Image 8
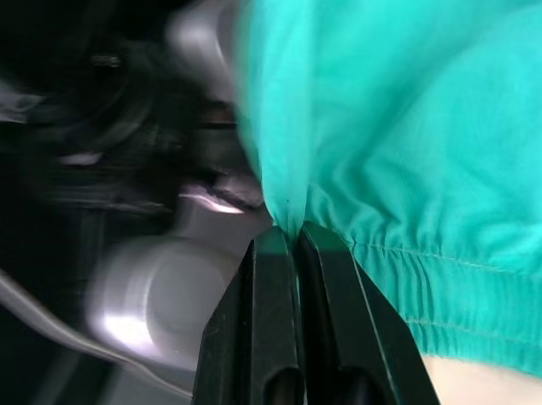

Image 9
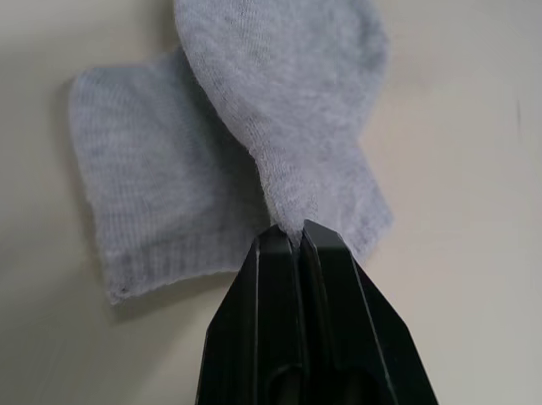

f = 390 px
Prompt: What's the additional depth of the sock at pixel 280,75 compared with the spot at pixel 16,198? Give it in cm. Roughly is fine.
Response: 5 cm.

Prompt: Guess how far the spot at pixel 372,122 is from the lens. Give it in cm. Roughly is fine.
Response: 18 cm.

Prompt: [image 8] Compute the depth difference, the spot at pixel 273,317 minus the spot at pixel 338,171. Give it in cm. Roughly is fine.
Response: -5 cm.

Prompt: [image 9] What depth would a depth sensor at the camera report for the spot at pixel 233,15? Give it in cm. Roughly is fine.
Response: 14 cm.

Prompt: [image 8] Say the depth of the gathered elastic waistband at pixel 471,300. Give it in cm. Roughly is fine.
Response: 10 cm.

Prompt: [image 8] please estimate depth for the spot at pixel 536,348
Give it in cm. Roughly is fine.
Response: 10 cm.

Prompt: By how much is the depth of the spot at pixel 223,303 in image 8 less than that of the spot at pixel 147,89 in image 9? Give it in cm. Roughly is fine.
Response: 5 cm.

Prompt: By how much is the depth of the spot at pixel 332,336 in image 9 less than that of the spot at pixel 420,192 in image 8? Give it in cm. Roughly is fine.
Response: 5 cm.

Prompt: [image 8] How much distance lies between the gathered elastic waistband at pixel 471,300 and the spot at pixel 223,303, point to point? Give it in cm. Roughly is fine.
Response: 7 cm.

